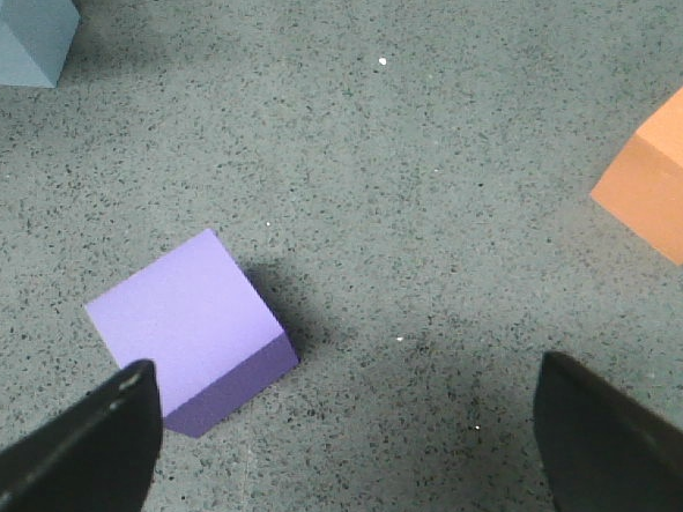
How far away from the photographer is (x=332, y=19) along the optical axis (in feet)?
1.224

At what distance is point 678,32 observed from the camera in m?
0.362

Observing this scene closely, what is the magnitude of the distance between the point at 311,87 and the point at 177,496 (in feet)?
0.782

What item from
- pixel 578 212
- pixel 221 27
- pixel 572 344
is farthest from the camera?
pixel 221 27

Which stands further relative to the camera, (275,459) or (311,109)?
(311,109)

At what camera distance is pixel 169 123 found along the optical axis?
0.345 metres

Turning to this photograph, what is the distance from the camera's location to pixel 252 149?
33.6cm

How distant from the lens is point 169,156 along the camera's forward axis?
336 millimetres

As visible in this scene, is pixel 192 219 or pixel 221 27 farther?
pixel 221 27

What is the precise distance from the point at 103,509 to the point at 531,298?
247 millimetres

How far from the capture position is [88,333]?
11.66 inches

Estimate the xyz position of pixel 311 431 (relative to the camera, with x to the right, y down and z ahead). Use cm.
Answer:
(-1.4, 8.4, 27.5)

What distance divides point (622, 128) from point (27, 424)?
1.173ft

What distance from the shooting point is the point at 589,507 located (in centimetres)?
9.6

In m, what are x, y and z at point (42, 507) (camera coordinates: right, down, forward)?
(-0.038, 0.032, 0.075)

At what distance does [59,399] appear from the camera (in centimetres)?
28.4

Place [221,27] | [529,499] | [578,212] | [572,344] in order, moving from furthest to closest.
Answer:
[221,27] > [578,212] > [572,344] > [529,499]

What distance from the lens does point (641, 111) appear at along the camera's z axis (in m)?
0.340

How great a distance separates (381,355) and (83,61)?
26.4 cm

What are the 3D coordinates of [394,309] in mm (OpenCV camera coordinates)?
(28, 28, 297)

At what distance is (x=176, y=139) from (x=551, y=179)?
221 millimetres

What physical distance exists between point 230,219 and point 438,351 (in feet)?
0.441

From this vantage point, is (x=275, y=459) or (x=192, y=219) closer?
(x=275, y=459)
